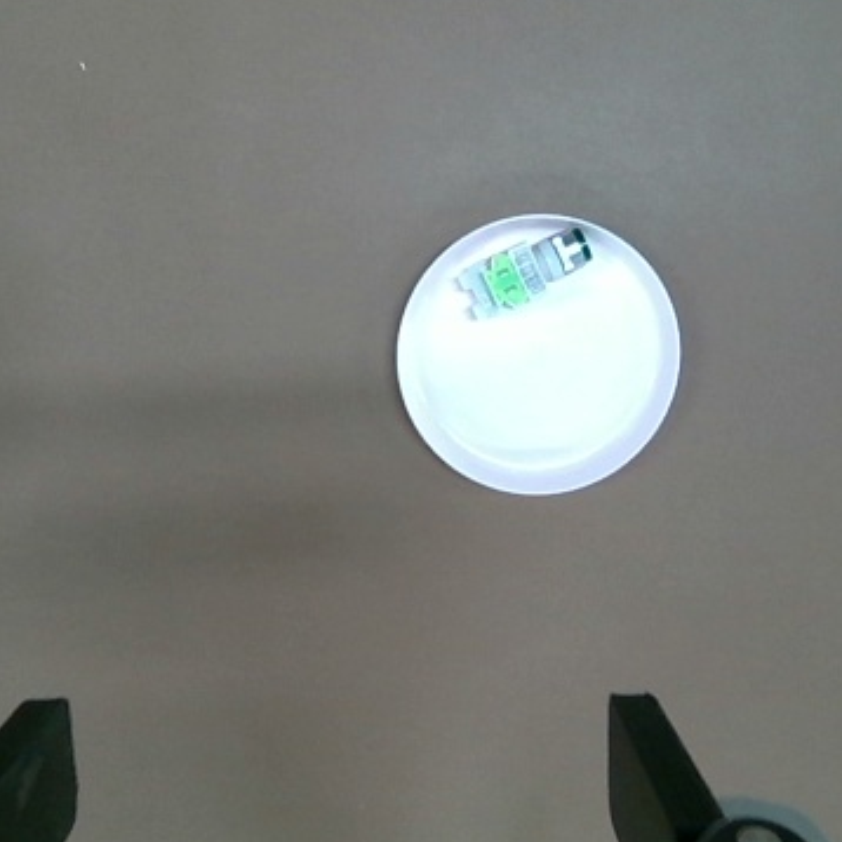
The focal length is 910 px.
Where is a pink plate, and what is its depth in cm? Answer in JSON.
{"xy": [549, 422], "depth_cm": 61.3}
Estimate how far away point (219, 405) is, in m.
0.622
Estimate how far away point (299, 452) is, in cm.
62.5
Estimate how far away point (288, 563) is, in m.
0.637
